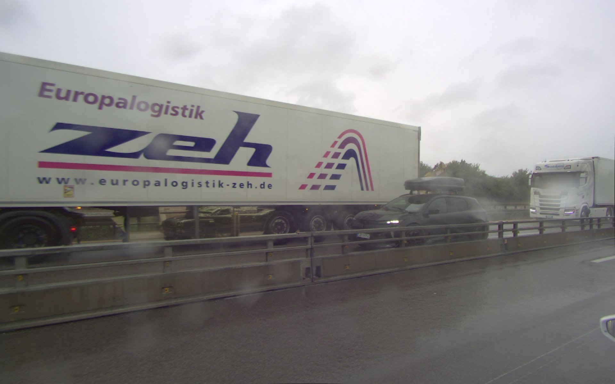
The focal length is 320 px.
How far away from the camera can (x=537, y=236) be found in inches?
372

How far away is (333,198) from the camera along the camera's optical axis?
397 inches

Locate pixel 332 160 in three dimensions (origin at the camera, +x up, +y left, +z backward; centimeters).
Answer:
(104, -73, -1004)

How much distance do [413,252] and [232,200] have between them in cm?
470

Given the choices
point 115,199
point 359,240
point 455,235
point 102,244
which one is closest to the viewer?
point 102,244

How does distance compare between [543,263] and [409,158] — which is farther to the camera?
[409,158]

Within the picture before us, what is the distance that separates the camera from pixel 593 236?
1113 cm

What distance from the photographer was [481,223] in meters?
8.15

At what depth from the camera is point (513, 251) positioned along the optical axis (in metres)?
8.75

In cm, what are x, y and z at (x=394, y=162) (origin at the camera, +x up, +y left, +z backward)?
(110, -306, -1145)

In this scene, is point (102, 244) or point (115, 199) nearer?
point (102, 244)

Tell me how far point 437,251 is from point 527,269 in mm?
3423

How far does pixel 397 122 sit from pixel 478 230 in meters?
4.91

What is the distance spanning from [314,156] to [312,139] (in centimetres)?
49

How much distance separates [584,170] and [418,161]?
14.7 m

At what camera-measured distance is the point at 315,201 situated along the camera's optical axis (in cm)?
973

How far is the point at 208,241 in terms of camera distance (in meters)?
4.53

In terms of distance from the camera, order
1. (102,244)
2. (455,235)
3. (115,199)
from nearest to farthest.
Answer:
1. (102,244)
2. (115,199)
3. (455,235)

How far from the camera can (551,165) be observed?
20.4 metres

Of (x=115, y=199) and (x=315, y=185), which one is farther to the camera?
(x=315, y=185)

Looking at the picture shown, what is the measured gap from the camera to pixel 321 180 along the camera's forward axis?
32.5 ft

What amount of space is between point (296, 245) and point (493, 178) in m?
72.1

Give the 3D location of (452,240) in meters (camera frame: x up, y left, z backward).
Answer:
(-1.05, -3.38, -7.47)
